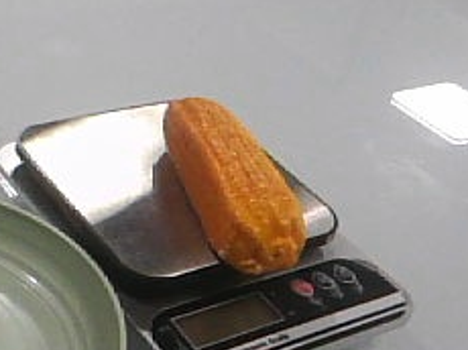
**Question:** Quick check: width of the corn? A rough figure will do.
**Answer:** 45 mm.

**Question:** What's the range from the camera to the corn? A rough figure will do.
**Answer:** 464 mm.

